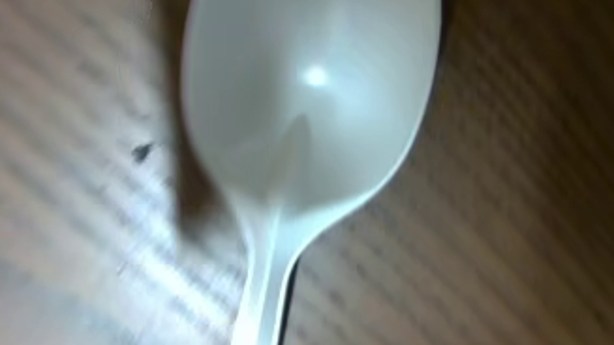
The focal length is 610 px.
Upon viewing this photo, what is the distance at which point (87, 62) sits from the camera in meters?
0.108

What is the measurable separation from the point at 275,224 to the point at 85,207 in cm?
3.7

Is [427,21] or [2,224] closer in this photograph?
[427,21]

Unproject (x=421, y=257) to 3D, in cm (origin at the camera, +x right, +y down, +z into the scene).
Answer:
(2.3, 1.7, 11.8)

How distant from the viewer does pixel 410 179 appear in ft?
0.365

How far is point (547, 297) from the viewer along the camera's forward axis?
0.119 metres

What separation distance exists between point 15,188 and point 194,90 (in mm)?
42

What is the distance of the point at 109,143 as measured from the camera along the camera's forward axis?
0.114m

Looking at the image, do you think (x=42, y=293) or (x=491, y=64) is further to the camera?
(x=42, y=293)

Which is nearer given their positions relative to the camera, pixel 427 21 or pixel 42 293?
pixel 427 21

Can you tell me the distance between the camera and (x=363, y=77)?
0.099 m

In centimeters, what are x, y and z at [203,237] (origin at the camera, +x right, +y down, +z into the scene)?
(-2.0, 1.3, 12.0)

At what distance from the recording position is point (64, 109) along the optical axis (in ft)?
0.368

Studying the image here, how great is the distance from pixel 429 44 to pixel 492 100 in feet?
0.056

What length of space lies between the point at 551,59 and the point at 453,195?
30 mm

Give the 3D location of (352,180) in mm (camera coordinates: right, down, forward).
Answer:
(8, 1, 106)

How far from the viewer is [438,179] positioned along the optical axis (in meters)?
0.111

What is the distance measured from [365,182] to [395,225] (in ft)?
0.047

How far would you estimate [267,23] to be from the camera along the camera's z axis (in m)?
0.096

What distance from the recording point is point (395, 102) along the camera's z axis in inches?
3.94

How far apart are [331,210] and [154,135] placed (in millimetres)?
35
